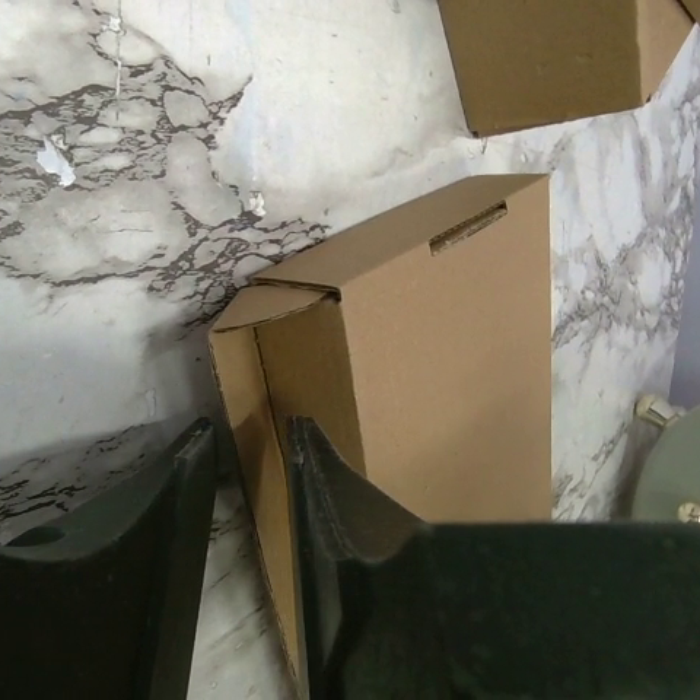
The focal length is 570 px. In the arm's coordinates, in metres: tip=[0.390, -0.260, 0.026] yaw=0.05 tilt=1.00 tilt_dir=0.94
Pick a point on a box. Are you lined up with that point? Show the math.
Box: pixel (537, 61)
Spot straight below the gripper: (242, 426)
Offset right in the picture ≈ 0.110 m
Offset up in the picture ≈ 0.111 m
Picture right, in the arm's axes = (cos(yaw), sin(yaw)) = (cos(0.05), sin(0.05)) = (0.999, 0.050)
Picture up, in the arm's axes = (-sin(yaw), cos(yaw)) = (-0.050, 0.999)
Move = offset right * picture right + offset up * picture up = 0.110 * (0.999, 0.050) + 0.111 * (-0.050, 0.999) = (0.104, 0.116) m
New position = tip + move = (0.390, -0.260) + (0.104, 0.116) = (0.494, -0.144) m
Length of the move = sqrt(0.104^2 + 0.116^2) = 0.156 m
Lined up (within 0.02 m)? 0.156 >= 0.02, so no
